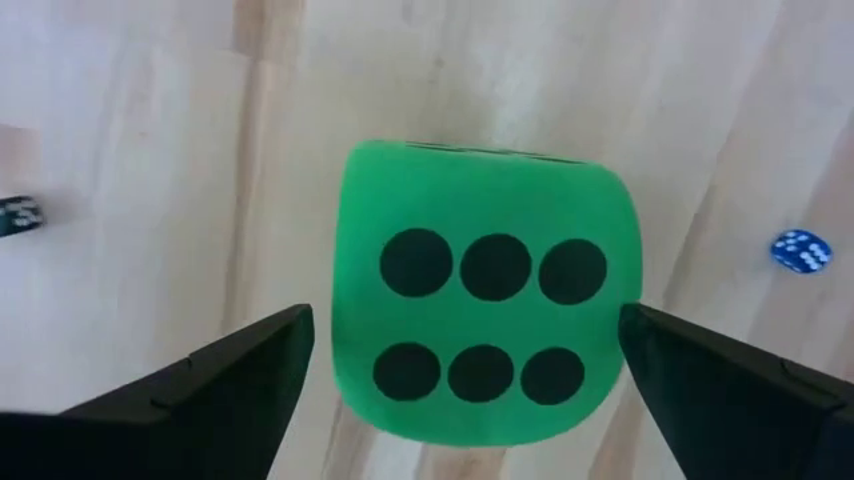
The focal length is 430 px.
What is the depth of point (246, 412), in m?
0.075
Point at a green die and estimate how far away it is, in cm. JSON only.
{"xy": [487, 251], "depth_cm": 10.0}
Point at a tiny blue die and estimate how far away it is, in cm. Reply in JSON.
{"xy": [802, 252], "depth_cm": 17.9}
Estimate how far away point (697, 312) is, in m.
0.193
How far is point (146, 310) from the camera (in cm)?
18.3
